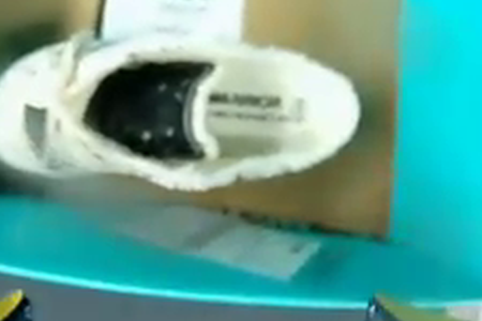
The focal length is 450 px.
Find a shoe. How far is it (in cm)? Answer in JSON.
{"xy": [189, 114], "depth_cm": 25.3}
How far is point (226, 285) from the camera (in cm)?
19.8
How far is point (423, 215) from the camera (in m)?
0.287
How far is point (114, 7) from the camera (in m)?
0.340
